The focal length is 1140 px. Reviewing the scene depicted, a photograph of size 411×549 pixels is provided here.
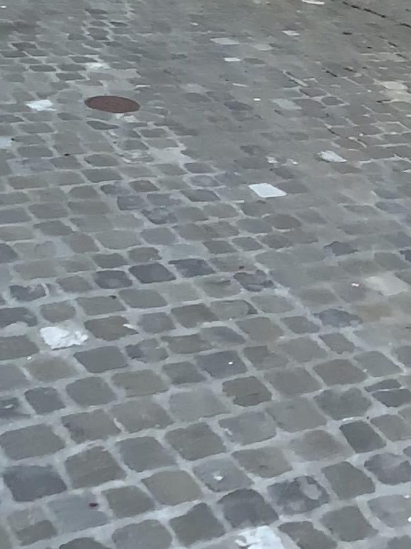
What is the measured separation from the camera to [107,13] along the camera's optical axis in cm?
482

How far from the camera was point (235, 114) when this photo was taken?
386cm

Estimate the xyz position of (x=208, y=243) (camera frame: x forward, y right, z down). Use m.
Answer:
(2.92, 0.01, -0.08)

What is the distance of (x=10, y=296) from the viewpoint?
2537 mm

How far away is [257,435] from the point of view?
2.19 meters

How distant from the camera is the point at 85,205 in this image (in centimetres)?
303

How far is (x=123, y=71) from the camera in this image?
13.5ft

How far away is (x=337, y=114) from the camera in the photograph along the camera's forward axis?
4.01 meters

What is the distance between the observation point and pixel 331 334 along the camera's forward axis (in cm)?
257

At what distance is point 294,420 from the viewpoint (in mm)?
2246
